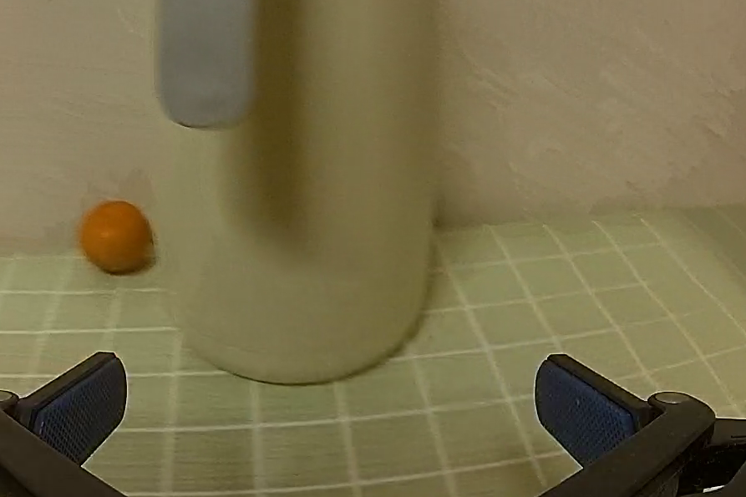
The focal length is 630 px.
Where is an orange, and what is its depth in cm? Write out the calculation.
Pixel: (113, 236)
Edge pixels: (115, 200), (115, 272)
Span in pixels = 272 - 200 = 72 px
Real span: about 4.2 cm
Depth = focal length * real span / span in pixels = 630 * 4.2 / 72 = 36.8 cm
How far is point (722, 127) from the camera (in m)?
0.402
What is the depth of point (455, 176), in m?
0.399
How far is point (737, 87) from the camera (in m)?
0.387
